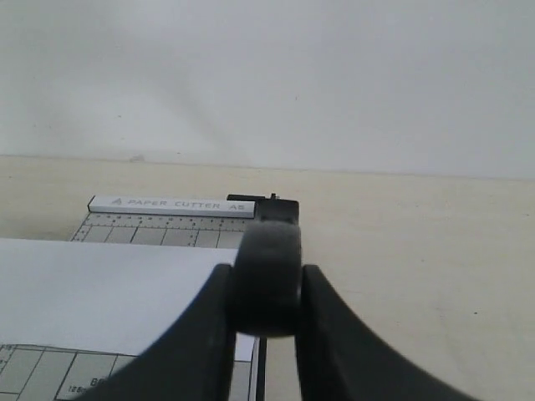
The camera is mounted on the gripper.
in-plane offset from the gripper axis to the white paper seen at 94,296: Left: 13.0cm, down: 12.2cm
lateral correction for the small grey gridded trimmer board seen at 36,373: Left
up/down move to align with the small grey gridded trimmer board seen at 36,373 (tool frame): Down: 13.6cm
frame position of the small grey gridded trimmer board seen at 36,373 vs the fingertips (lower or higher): Lower
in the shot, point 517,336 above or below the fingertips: Below
